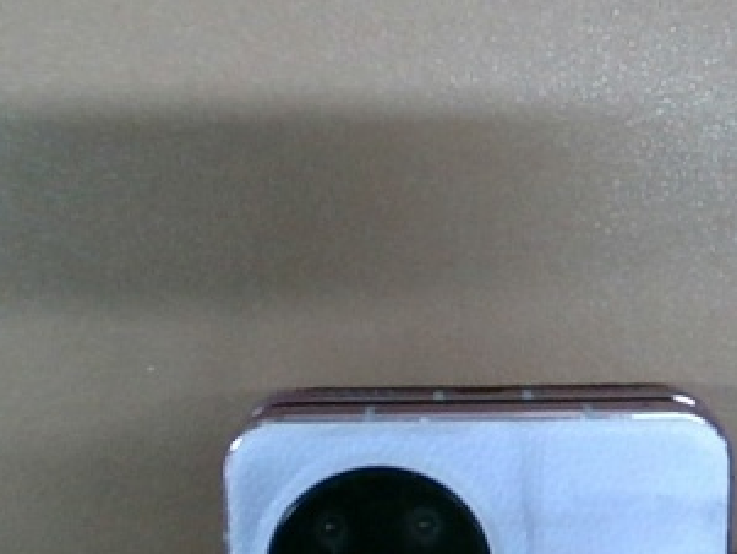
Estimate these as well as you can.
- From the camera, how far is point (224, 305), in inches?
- Estimated at 6.1 in.
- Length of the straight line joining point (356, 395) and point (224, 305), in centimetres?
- Approximately 2.5 cm.
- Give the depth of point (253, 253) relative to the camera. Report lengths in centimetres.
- About 15.3 cm from the camera.
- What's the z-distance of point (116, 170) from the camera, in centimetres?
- It's roughly 15.3 cm from the lens.
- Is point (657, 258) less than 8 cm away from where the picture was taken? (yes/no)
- no
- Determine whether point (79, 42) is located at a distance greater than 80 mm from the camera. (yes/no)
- yes
